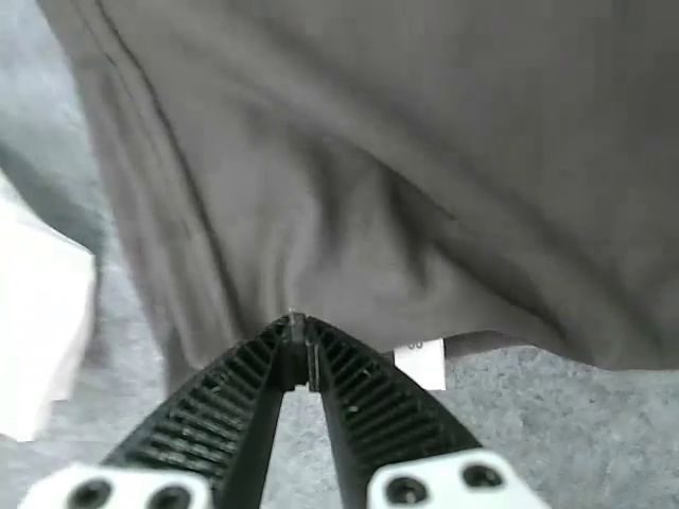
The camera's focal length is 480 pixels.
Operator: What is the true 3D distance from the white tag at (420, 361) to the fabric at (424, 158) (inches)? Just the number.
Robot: 2.6
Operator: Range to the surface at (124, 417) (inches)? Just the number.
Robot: 7.4
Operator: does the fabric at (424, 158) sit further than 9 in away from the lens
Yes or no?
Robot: No
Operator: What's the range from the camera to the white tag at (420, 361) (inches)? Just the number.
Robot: 6.4
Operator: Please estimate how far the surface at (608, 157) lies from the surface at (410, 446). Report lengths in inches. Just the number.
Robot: 4.7
